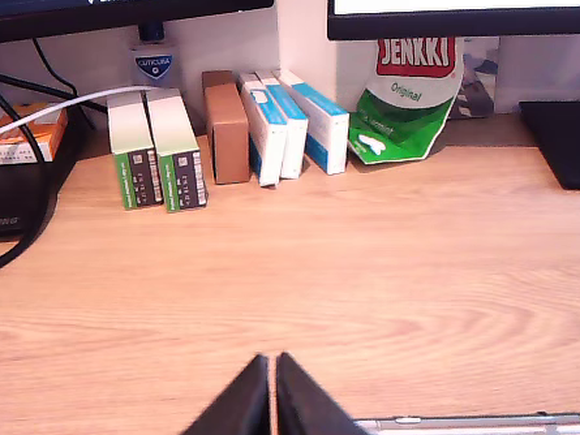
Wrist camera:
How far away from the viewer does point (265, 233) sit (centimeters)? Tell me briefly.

Around 41.6 cm.

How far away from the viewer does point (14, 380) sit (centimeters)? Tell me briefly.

Around 29.3 cm.

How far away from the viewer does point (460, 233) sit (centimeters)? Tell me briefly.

Around 41.1 cm.

